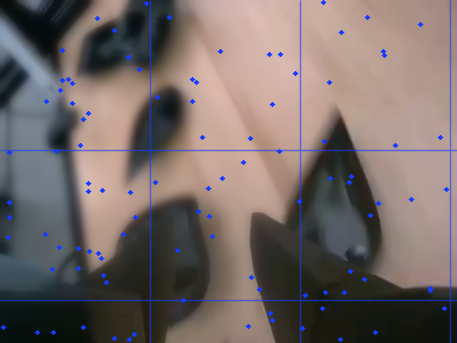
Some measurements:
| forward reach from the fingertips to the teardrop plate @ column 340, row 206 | 5.3 centimeters |
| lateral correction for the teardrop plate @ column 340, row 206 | right |
